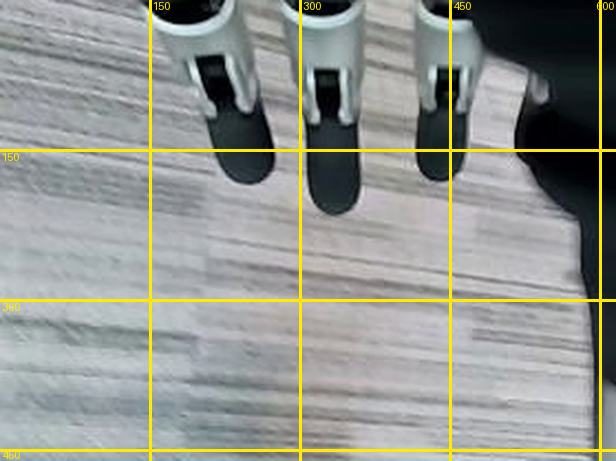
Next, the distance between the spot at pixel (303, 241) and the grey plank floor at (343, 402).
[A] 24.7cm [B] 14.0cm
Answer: [B]
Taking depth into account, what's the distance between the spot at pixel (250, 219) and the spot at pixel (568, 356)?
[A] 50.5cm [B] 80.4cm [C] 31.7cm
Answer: [C]
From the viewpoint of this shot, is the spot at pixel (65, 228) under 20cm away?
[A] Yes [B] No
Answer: [B]
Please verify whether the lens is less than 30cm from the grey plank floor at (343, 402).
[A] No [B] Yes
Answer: [A]
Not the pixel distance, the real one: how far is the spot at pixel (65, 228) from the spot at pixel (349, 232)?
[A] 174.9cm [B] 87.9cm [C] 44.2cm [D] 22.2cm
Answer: [D]
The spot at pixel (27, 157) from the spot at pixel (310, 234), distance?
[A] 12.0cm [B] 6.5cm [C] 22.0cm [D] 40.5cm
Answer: [C]
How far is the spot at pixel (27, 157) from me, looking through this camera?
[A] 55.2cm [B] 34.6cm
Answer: [A]
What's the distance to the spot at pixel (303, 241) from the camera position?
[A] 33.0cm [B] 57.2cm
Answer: [B]
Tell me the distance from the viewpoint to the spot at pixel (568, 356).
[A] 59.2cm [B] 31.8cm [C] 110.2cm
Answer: [A]
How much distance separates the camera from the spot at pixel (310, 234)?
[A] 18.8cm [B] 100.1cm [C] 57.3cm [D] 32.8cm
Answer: [C]
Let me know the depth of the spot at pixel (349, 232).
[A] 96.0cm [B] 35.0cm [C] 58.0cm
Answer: [C]
